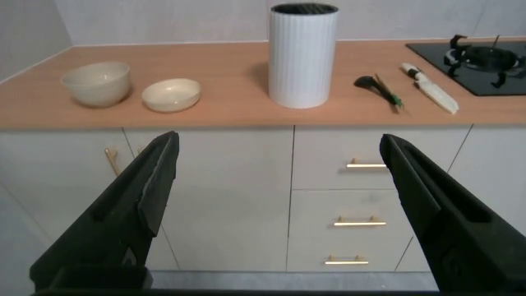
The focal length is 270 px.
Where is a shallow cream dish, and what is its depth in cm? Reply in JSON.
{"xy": [171, 94], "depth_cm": 65.3}
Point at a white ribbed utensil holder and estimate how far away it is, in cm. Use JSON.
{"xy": [303, 54], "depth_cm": 50.9}
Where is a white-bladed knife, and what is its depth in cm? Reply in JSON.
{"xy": [428, 87], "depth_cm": 63.9}
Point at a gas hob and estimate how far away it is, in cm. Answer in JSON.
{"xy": [477, 62], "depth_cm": 77.5}
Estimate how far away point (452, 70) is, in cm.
74.3
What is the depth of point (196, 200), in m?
0.740
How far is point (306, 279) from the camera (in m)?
1.017
